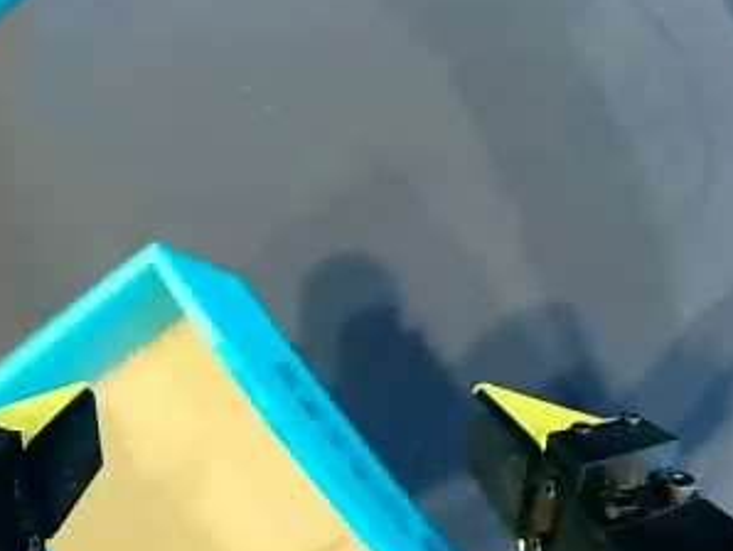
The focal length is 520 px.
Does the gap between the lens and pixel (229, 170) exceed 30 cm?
Yes
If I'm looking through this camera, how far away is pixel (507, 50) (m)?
It's about 0.396 m away.
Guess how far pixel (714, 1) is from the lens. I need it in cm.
39.9 cm or so.
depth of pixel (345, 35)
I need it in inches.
Roughly 15.7 in.
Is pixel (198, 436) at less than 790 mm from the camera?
Yes
